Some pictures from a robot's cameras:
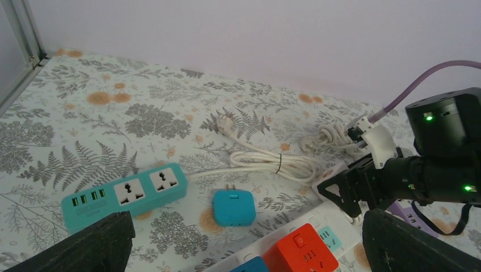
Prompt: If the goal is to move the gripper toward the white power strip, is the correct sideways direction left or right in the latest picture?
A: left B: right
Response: B

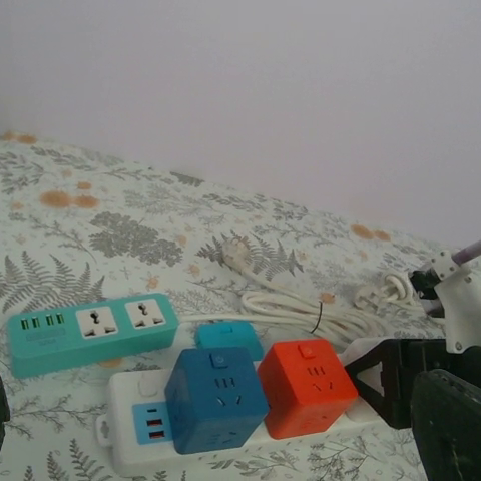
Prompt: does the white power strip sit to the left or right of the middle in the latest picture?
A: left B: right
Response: A

